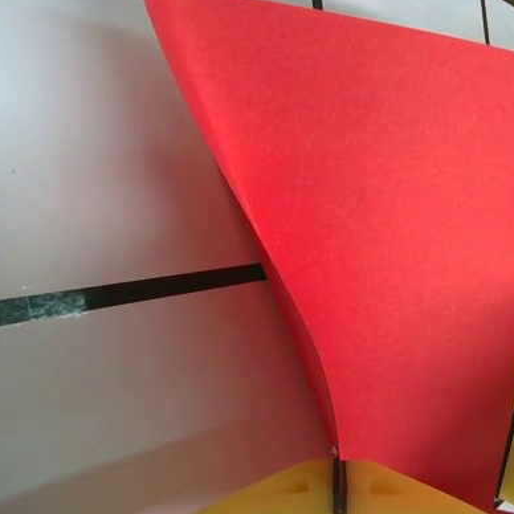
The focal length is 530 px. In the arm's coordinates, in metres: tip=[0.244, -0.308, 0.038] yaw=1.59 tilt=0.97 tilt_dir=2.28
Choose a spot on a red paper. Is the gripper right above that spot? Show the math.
Red paper: pixel (390, 156)
Going straight down, the gripper lands at: (238, 462)
Error right in the image: about 0.018 m
Error up in the image: about 0.067 m
Image right, in the arm's axes = (cos(yaw), sin(yaw)) = (cos(1.59), sin(1.59)) = (-0.019, 1.000)
Image up, in the arm's axes = (-sin(yaw), cos(yaw)) = (-1.000, -0.019)
Move = error right * image right + error up * image up = 0.018 * (-0.019, 1.000) + 0.067 * (-1.000, -0.019) = (-0.067, 0.017) m
Goal = tip + move = (0.244, -0.308) + (-0.067, 0.017) = (0.177, -0.291) m
Distance to move = sqrt((-0.067)^2 + 0.017^2) = 0.069 m
Lined up (within 0.02 m)? 0.069 >= 0.02, so no
